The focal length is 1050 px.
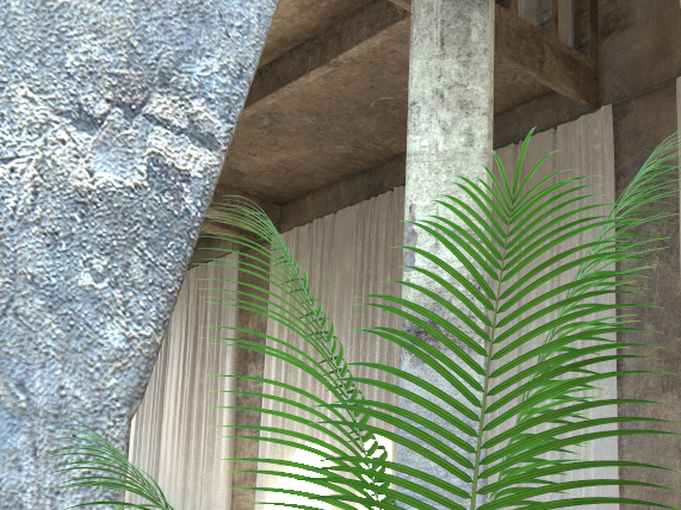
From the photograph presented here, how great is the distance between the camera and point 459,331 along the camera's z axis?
0.64 meters

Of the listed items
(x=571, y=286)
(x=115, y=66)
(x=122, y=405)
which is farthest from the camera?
(x=115, y=66)

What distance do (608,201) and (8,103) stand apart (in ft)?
46.5

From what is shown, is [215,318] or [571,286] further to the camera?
[215,318]

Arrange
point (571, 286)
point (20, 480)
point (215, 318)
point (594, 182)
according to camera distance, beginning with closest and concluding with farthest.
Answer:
point (571, 286) → point (20, 480) → point (594, 182) → point (215, 318)

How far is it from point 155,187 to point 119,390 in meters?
0.29

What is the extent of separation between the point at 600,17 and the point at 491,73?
12.6 m

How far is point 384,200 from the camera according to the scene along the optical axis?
18.4m

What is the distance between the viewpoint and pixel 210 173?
1.52 metres

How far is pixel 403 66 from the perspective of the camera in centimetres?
1582

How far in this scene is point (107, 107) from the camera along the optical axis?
1.42 meters

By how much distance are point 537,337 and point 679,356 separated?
2.16m

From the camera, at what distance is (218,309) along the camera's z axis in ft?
70.7

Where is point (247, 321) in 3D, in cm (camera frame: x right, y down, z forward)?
(-187, 132, 2097)

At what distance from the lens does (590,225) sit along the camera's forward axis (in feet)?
1.94

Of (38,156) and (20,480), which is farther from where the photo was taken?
(38,156)

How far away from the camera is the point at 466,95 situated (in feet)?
13.9

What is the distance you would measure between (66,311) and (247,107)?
14.9 m

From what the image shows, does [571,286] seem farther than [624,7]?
No

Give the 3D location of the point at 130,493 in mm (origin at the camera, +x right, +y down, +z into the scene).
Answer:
(-4620, 5244, 22437)

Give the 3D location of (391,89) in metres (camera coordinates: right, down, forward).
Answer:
(0.76, -2.48, 16.50)

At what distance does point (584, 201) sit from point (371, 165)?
4942 millimetres

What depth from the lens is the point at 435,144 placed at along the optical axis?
4166 millimetres
